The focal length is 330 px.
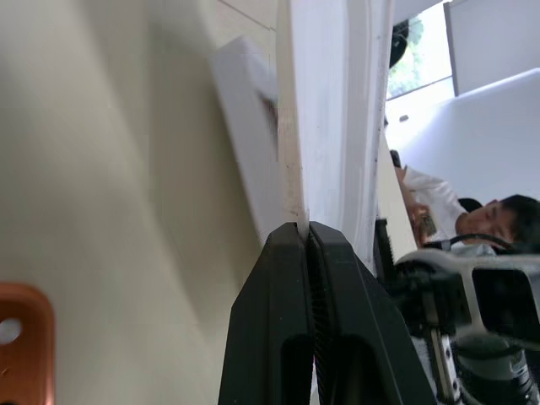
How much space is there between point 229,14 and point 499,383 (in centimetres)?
38.5

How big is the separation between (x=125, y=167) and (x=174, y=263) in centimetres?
5.1

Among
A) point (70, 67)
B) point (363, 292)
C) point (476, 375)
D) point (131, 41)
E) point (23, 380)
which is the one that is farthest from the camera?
point (476, 375)

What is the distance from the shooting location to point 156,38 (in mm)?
187

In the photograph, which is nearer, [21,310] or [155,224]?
[21,310]

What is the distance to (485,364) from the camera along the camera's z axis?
28.1 cm

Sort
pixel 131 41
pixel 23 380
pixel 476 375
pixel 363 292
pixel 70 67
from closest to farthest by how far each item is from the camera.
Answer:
pixel 363 292
pixel 23 380
pixel 70 67
pixel 131 41
pixel 476 375

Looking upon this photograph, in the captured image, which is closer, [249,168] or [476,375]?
[249,168]

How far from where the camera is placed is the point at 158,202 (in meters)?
0.162

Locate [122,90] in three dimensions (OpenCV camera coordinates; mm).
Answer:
(-71, -55, 159)

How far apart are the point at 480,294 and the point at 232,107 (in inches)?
7.37

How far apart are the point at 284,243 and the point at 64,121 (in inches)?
4.31

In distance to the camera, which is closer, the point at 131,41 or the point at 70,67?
the point at 70,67

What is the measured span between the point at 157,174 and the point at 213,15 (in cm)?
14.8

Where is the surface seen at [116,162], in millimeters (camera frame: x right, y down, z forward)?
(-68, -18, 148)

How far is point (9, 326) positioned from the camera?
95 mm

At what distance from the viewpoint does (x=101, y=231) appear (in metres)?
0.133

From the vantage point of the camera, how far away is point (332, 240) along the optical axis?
0.263ft

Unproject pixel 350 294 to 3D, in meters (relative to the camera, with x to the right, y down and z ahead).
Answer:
(0.016, 0.018, 0.065)

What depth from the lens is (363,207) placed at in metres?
0.174

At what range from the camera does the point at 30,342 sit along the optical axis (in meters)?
0.098

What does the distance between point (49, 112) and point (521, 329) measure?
0.252 metres

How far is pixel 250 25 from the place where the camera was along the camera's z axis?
293mm
